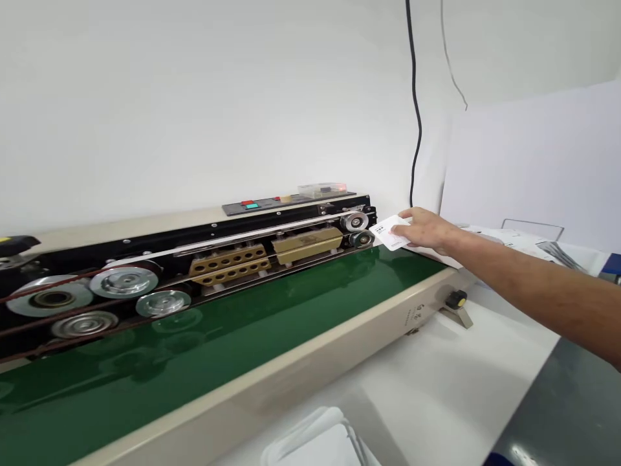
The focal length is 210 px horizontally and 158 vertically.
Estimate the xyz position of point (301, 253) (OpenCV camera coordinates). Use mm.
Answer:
(-11, 44, 343)

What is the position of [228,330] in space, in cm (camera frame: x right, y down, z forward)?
(-11.3, 18.3, 32.5)

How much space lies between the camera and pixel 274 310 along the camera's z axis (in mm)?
345

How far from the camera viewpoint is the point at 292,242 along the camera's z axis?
0.325 metres

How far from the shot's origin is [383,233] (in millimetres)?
343

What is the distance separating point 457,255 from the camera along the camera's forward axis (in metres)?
0.222

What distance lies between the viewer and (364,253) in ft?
1.280

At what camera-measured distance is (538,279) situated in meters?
0.162

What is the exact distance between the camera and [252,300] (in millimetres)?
336

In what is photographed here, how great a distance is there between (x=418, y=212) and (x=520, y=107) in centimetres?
76.3

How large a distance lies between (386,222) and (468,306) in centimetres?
27.1

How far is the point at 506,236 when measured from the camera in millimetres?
407

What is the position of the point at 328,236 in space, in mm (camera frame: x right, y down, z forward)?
(31, 6, 342)

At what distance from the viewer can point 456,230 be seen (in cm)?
22.2

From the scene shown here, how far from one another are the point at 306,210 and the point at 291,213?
27 mm
